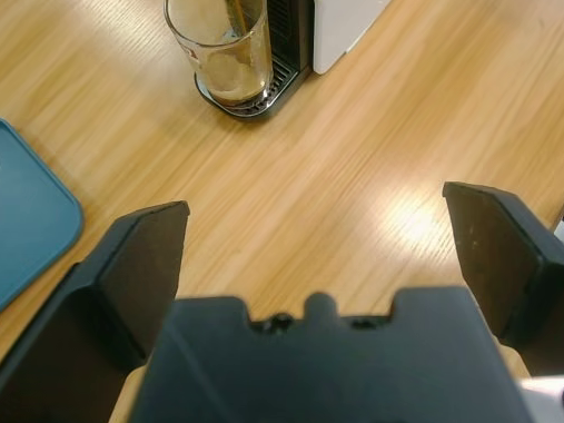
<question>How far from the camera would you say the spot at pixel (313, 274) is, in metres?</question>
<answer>0.300 metres</answer>
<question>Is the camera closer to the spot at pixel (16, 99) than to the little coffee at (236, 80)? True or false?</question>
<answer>False</answer>
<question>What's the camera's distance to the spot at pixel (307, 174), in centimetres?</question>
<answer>32.4 centimetres</answer>
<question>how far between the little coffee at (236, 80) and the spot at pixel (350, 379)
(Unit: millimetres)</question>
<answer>269 millimetres</answer>
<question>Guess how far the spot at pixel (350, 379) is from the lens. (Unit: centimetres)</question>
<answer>4.4 centimetres</answer>
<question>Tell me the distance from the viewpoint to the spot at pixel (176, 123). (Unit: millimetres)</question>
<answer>346 millimetres</answer>
